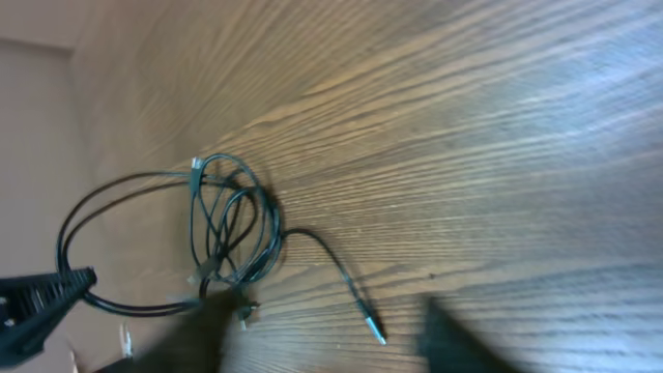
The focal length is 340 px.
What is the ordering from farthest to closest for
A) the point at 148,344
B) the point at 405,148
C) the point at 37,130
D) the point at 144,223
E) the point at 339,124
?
1. the point at 37,130
2. the point at 148,344
3. the point at 144,223
4. the point at 339,124
5. the point at 405,148

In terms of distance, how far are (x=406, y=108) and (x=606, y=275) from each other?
0.15 m

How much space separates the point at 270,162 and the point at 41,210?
72.8 centimetres

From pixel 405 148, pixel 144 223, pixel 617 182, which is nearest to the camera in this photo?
pixel 617 182

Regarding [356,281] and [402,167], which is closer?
[402,167]

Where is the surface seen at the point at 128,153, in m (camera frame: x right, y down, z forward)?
(-0.385, -0.059, 0.644)

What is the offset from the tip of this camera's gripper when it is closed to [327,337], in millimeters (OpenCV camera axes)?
(-1, 119, 243)

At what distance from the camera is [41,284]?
0.31 metres

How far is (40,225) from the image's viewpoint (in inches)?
29.84

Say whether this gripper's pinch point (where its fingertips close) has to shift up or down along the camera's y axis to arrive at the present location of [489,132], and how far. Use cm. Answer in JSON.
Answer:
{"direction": "up", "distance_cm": 6.8}

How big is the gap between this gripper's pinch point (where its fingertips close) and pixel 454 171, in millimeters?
165

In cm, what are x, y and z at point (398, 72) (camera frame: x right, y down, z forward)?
(5.1, -8.3, 24.6)

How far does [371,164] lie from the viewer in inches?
10.75

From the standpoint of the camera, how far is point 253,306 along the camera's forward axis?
421 mm

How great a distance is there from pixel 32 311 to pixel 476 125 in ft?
1.32

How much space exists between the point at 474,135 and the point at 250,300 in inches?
13.26

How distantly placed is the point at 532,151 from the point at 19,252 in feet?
3.17

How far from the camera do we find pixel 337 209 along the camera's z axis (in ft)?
1.00

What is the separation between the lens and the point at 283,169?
0.35 m

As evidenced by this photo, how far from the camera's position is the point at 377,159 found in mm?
268

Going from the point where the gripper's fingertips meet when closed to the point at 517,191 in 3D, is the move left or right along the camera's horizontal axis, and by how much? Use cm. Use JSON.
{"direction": "right", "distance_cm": 11.6}

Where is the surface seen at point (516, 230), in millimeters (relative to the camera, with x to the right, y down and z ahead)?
(117, 29, 208)

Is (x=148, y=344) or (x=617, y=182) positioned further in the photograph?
(x=148, y=344)

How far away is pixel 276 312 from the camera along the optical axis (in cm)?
39.0

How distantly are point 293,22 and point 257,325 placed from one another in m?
0.35

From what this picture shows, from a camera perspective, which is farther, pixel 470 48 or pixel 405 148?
pixel 405 148

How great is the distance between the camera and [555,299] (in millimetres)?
199
